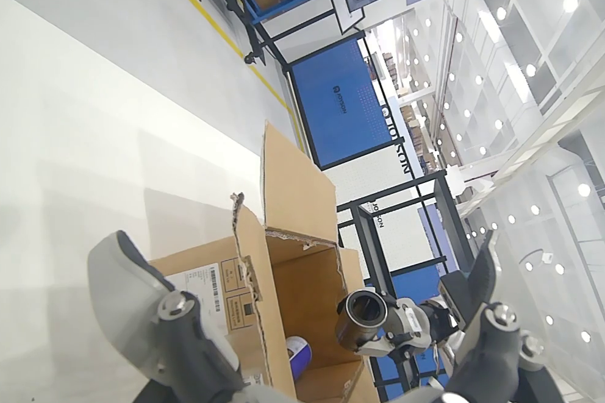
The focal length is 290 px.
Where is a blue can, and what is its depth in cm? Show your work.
Location: (298, 348)
Opposite edges: (296, 336), (303, 371)
Apparent span = sqrt((303 - 296)**2 + (371 - 336)**2) = 36 px
True span ~ 5.7 cm
Depth = focal length * true span / apparent span = 290 * 5.7 / 36 = 45.9 cm
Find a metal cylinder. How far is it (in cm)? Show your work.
Location: (363, 312)
Opposite edges: (342, 346), (374, 293)
Apparent span = sqrt((374 - 342)**2 + (346 - 293)**2) = 62 px
True span ~ 7.5 cm
Depth = focal length * true span / apparent span = 290 * 7.5 / 62 = 35.1 cm
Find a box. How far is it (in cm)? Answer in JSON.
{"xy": [293, 299], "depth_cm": 53.4}
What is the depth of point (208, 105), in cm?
181.1
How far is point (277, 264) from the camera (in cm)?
54.6
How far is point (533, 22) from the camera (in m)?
3.857
